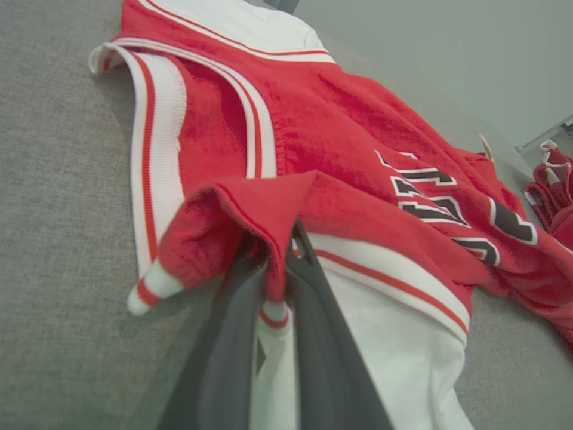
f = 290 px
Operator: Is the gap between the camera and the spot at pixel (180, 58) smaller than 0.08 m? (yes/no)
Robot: No.
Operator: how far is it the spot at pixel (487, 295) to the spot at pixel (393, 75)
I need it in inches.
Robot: 11.0
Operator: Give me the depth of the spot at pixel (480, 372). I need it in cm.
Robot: 18.3
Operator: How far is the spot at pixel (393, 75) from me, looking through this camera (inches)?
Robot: 14.5
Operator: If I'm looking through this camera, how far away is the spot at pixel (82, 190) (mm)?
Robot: 108
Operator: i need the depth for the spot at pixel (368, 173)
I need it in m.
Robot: 0.159
